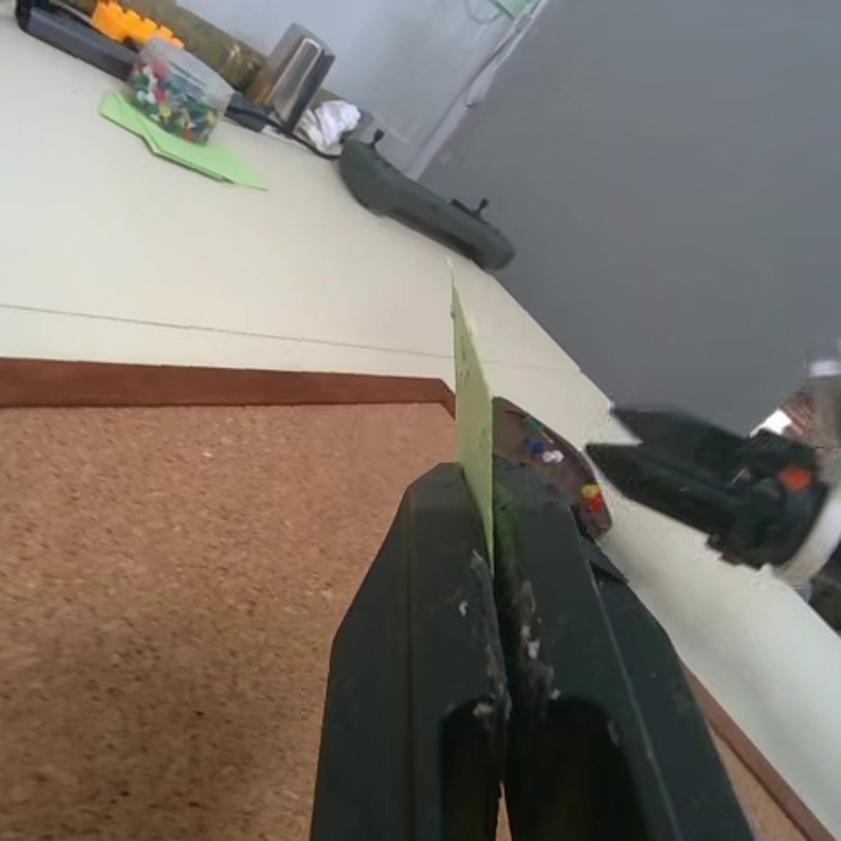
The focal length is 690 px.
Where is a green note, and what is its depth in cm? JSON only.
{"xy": [216, 162], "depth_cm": 45.8}
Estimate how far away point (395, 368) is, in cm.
39.8
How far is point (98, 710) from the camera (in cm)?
13.8
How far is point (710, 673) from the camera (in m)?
0.356
